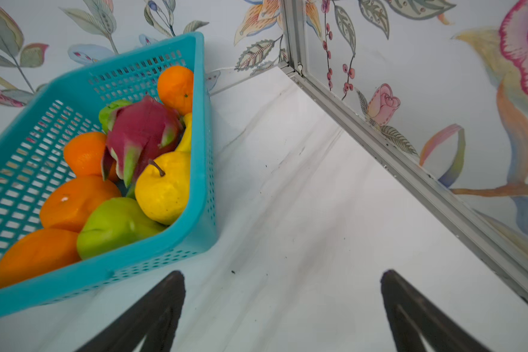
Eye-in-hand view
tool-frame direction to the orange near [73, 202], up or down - down
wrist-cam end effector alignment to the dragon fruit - 7in left, 0in up
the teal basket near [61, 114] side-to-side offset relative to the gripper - 14in left
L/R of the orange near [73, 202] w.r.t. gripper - left
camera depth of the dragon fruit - 11in
